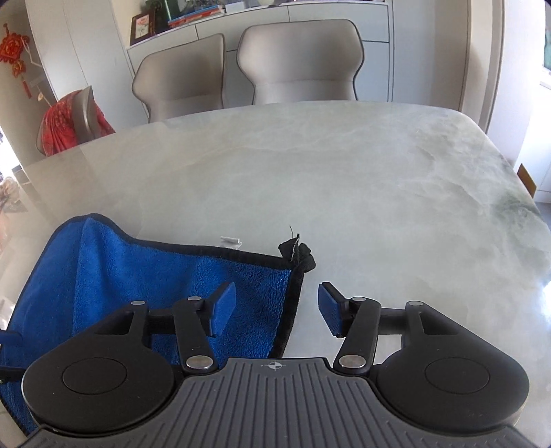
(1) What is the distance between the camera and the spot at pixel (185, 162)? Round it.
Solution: about 0.32 metres
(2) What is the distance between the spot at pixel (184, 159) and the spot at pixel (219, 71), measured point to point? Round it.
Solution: about 0.68 metres
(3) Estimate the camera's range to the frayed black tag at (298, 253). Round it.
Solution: about 0.19 metres
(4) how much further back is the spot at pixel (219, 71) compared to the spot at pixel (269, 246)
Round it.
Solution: about 0.59 metres
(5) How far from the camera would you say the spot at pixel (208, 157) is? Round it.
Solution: about 0.32 metres
